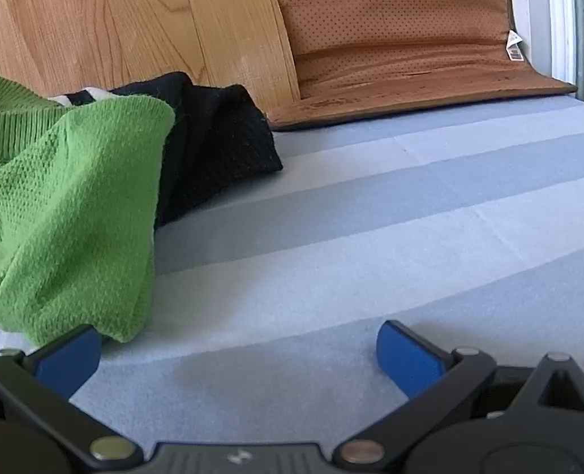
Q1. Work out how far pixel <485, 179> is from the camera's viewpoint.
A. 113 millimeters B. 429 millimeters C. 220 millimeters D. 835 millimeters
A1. C

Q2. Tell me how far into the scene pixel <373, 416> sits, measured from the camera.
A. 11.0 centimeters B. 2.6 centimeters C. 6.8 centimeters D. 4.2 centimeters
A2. A

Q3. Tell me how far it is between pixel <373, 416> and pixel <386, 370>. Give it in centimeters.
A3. 1.5 centimeters

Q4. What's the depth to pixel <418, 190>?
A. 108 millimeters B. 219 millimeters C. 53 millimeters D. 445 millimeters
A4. B

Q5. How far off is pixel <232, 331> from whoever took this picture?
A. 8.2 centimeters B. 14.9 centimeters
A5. B

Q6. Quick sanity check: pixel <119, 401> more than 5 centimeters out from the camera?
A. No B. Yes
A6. B

